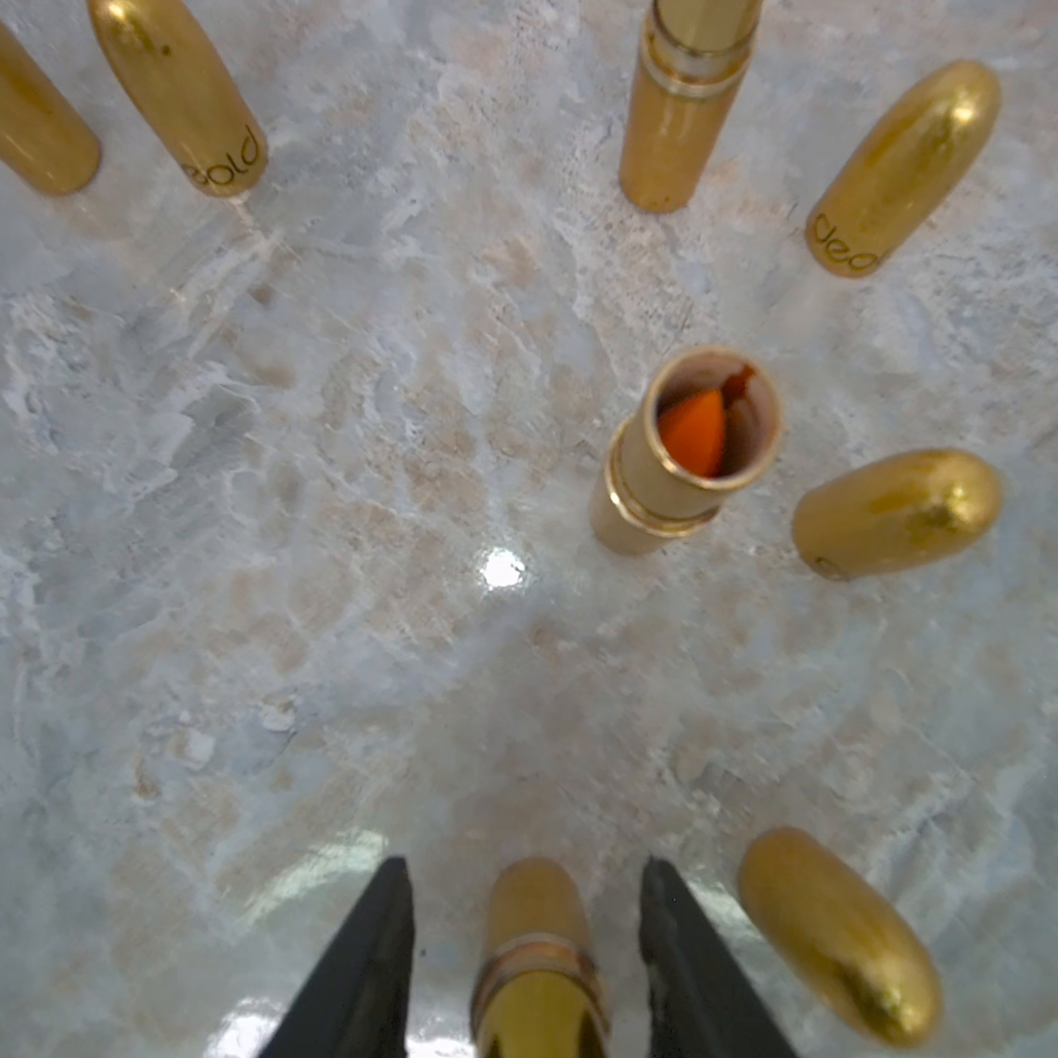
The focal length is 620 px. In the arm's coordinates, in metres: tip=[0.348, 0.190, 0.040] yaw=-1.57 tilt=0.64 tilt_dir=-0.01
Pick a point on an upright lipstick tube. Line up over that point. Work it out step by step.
Upright lipstick tube: at (537, 942)
Where the gripper would land: (539, 890)
Gap right in the picture ≈ -0.001 m
Gap up in the picture ≈ -0.004 m
Picture right, in the arm's axes = (cos(yaw), sin(yaw)) = (cos(-1.57), sin(-1.57)) = (0.001, -1.000)
Picture up, in the arm's axes = (-sin(yaw), cos(yaw)) = (1.000, 0.001)
Move = gap right × picture right + gap up × picture up = -0.001 × (0.001, -1.000) + (-0.004) × (1.000, 0.001) = (-0.004, 0.001) m
Goal = tip + move = (0.348, 0.190) + (-0.004, 0.001) = (0.344, 0.191) m
Length of the move = √((-0.004)² + 0.001²) = 0.004 m
Already lined up (within 0.02 m)? 0.004 < 0.02, so yes
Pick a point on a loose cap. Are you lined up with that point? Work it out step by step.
Loose cap: at (838, 932)
Where the gripper would land: (539, 890)
Gap right in the picture ≈ 0.045 m
Gap up in the picture ≈ -0.005 m
Picture right, in the arm's axes = (cos(yaw), sin(yaw)) = (cos(-1.57), sin(-1.57)) = (0.001, -1.000)
Picture up, in the arm's axes = (-sin(yaw), cos(yaw)) = (1.000, 0.001)
Move = gap right × picture right + gap up × picture up = 0.045 × (0.001, -1.000) + (-0.005) × (1.000, 0.001) = (-0.005, -0.045) m
Goal = tip + move = (0.348, 0.190) + (-0.005, -0.045) = (0.343, 0.145) m
Length of the move = √((-0.005)² + (-0.045)²) = 0.045 m
Lined up (within 0.02 m)? 0.045 ≥ 0.02, so no
